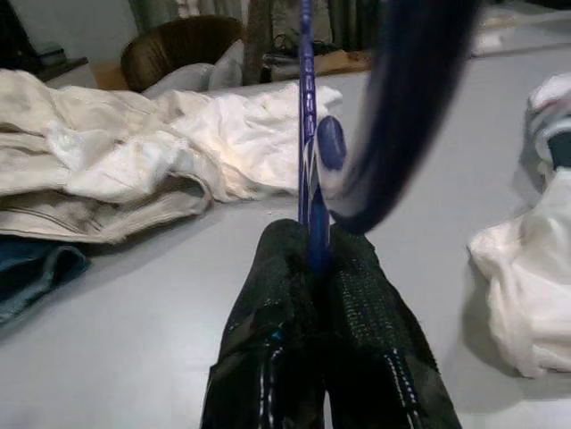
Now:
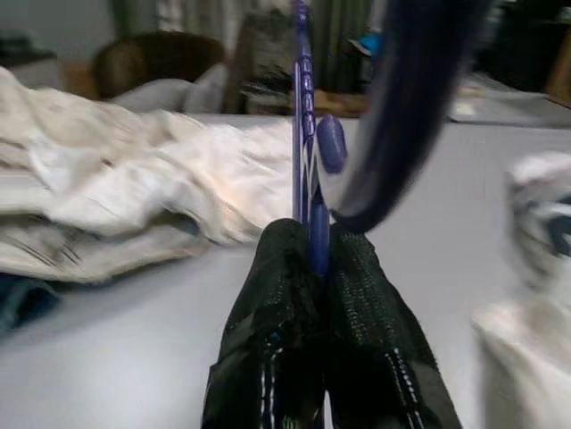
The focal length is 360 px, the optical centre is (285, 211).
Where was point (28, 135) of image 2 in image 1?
[47, 126]
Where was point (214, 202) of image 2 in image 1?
[216, 165]
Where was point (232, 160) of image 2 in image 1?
[235, 126]
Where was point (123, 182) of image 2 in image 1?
[132, 156]
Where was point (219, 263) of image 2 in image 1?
[225, 219]
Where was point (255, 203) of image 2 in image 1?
[258, 162]
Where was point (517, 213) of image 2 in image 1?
[531, 139]
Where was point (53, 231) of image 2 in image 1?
[76, 204]
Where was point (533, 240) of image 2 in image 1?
[542, 162]
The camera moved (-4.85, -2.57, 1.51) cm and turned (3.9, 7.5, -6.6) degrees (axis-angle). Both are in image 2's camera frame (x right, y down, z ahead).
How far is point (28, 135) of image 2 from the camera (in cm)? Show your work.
Match in image 1: (47, 126)
Lens distortion: small
With the camera's turn undone = (47, 126) rotated by (-3.9, -7.5, 6.6) degrees = (-11, 113)
Shift in x = -11 - 28 = -39 px
Pixels from centre = -11 - 285 = -296 px
Depth = (focal length × move right - pixels from centre × move ahead) / shift = (360 × (-4.85) - (-296) × 1.51) / (-39) = (-1746 - (-446.96)) / (-39) = -1299.04 / (-39) = 33.3 cm
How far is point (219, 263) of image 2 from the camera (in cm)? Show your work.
Match in image 1: (225, 219)
Lens distortion: small
With the camera's turn undone = (225, 219) rotated by (-3.9, -7.5, 6.6) degrees = (173, 234)
Shift in x = 173 - 219 = -46 px
Pixels from centre = 173 - 285 = -112 px
Depth = (focal length × move right - pixels from centre × move ahead) / shift = (360 × (-4.85) - (-112) × 1.51) / (-46) = (-1746 - (-169.12)) / (-46) = -1576.88 / (-46) = 34.3 cm
